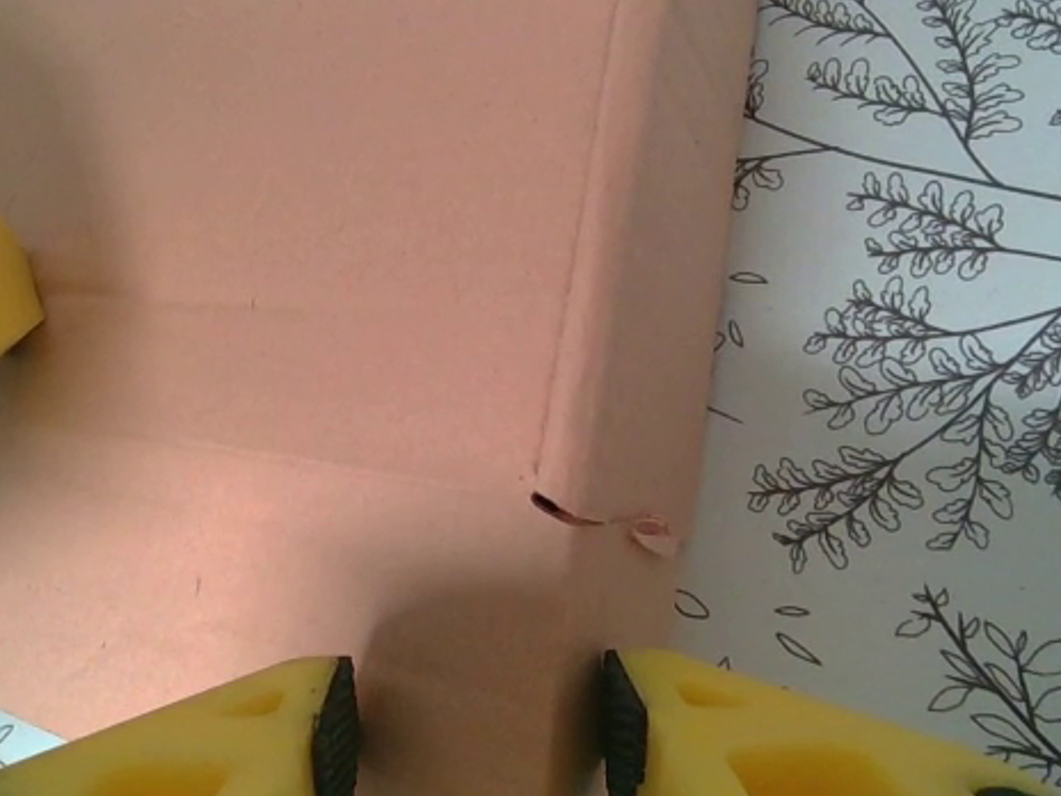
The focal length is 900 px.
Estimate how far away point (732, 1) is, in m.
0.115
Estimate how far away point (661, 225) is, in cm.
9.9
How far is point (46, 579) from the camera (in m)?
0.117
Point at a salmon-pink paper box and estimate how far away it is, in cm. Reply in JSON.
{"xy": [341, 106], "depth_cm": 10.8}
